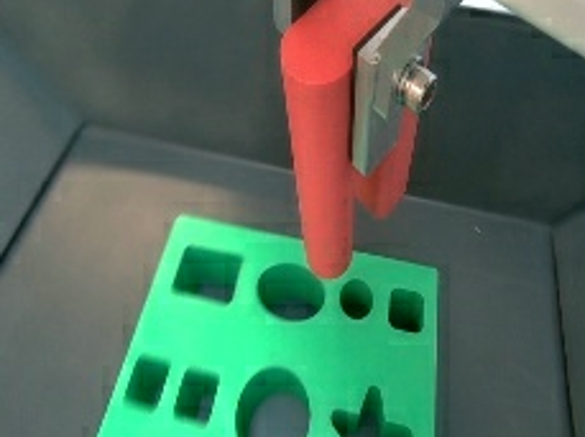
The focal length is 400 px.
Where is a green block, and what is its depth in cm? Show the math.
Position in the image: (236, 330)
Opposite edges: (121, 373), (435, 373)
Apparent size = 435 - 121 = 314 px
Actual size ≈ 23.0 cm
Depth = focal length * actual size / apparent size = 400 * 23.0 / 314 = 29.3 cm
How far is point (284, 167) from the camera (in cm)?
43.8
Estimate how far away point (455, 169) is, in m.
0.394
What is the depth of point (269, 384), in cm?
31.2
